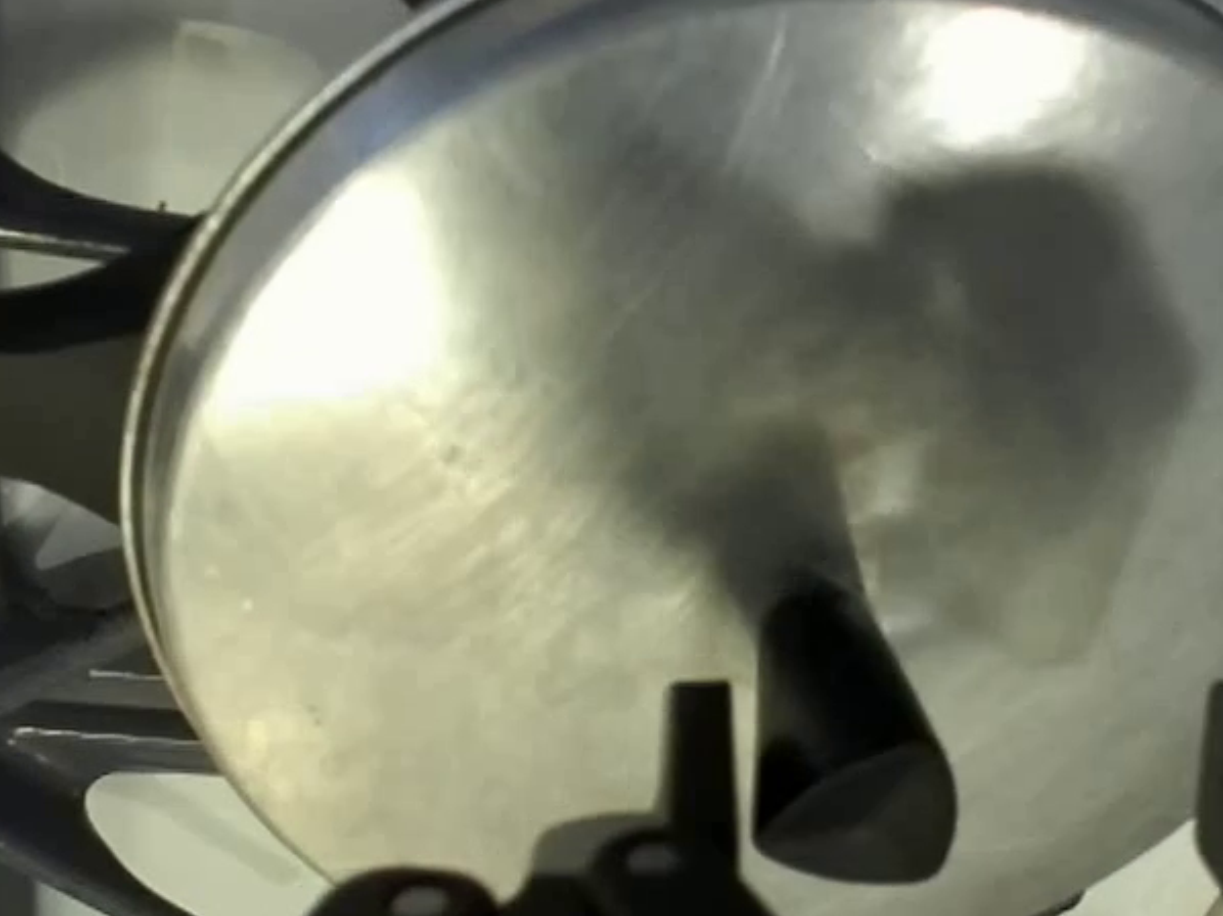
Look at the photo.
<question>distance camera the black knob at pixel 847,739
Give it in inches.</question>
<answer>6.2 in</answer>
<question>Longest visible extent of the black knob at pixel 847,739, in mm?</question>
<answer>33 mm</answer>
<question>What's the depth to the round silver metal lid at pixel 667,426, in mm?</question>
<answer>166 mm</answer>
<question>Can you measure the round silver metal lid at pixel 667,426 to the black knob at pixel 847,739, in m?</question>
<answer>0.040 m</answer>
